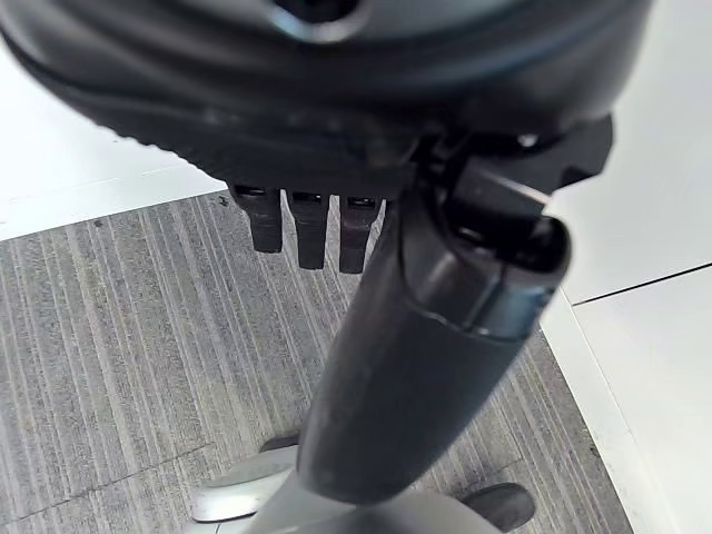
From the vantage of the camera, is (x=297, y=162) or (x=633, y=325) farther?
(x=633, y=325)

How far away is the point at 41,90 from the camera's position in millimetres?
405

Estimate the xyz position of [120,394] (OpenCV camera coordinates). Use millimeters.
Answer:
(-440, 203, 598)

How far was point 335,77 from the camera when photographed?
1.89 inches

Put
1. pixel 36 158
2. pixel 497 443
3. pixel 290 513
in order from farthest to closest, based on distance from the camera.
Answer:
pixel 497 443
pixel 36 158
pixel 290 513

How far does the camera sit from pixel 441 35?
0.148 feet

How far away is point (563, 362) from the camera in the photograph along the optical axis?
718 millimetres

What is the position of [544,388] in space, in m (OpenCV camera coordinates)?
(0.358, 0.228, 0.704)

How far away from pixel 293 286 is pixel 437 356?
2.061ft

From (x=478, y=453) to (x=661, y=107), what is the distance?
0.60 metres

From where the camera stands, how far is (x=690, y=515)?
1.779 feet

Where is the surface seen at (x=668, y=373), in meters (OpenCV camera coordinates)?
(0.441, 0.141, 0.504)

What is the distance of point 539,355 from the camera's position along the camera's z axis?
723mm

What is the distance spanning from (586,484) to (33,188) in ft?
3.59

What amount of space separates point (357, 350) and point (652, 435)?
2.394 feet

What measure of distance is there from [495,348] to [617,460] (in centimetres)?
82.8

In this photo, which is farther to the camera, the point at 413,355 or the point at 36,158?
the point at 36,158

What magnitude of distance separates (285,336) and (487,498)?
18.44 inches

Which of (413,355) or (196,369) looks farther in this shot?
(196,369)

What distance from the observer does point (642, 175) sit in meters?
0.44

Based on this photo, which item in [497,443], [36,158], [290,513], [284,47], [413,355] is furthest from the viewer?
[497,443]

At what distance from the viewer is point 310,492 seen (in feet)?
0.35

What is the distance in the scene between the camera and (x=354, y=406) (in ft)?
0.25
